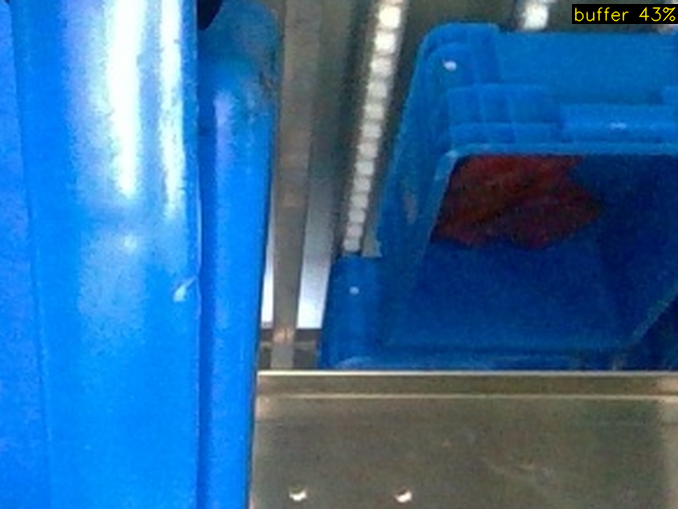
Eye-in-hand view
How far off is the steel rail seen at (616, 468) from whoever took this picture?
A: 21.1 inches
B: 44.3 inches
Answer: A: 21.1 inches
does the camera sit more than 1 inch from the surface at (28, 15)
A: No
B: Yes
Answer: B: Yes
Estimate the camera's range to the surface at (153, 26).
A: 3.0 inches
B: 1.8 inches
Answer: A: 3.0 inches
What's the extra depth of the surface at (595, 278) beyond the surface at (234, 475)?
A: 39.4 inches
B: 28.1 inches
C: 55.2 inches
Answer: A: 39.4 inches
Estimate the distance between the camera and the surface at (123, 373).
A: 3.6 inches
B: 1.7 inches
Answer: A: 3.6 inches
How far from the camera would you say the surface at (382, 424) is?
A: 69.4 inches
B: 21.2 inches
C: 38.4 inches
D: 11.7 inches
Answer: B: 21.2 inches
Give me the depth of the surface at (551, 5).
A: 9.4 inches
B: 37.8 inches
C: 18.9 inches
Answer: B: 37.8 inches
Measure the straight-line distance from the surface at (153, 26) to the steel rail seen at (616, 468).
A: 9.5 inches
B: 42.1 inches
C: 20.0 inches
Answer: C: 20.0 inches
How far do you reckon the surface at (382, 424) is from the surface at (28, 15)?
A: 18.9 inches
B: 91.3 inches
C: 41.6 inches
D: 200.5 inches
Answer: A: 18.9 inches
